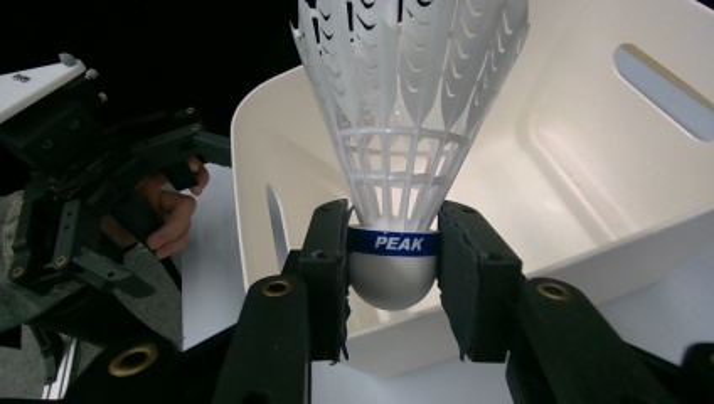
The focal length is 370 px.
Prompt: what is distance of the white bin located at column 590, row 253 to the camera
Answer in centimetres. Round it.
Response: 14

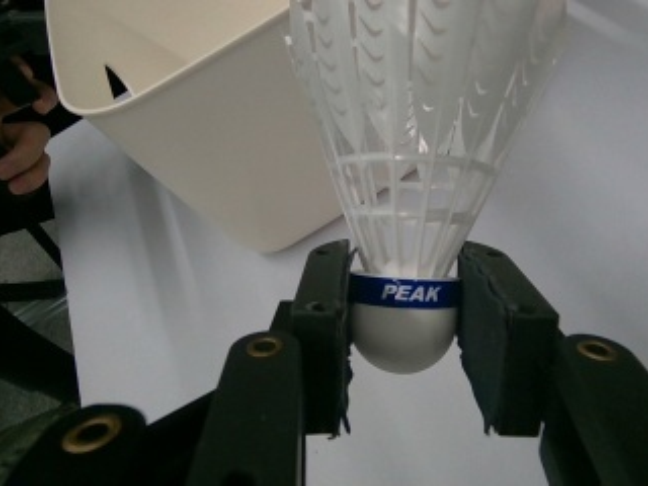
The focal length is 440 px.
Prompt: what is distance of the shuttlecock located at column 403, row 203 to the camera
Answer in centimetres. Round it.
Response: 7

